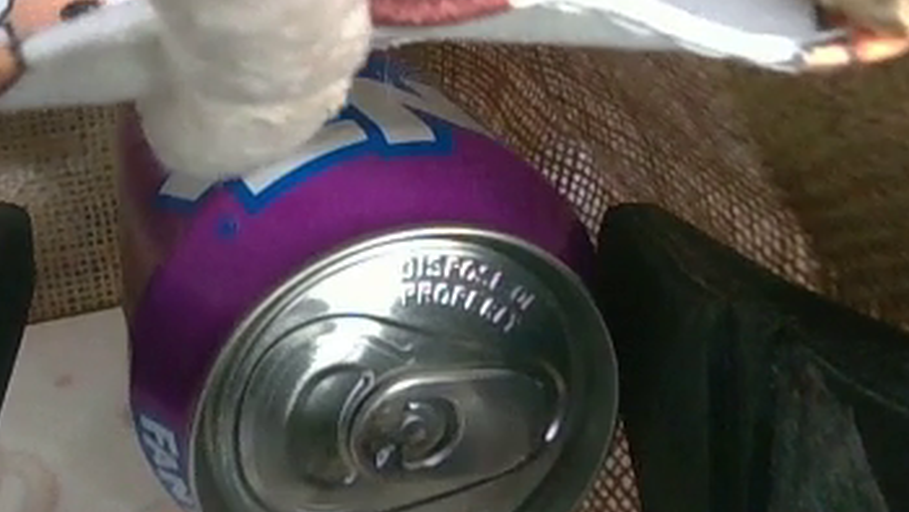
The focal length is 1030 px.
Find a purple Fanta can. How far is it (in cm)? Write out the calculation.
Location: (377, 370)
Edges: (133, 398), (584, 286)
Size in pixels = sqrt((584 - 133)**2 + (398 - 286)**2) = 465 px
Actual size ~ 5.2 cm
Distance = focal length * actual size / size in pixels = 1030 * 5.2 / 465 = 11.5 cm
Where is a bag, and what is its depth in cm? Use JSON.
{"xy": [780, 53], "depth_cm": 6.6}
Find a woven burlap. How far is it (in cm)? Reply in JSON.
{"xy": [863, 178], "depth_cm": 8.8}
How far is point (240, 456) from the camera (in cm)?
11.0
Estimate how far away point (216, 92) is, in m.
0.072
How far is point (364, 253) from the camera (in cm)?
10.8
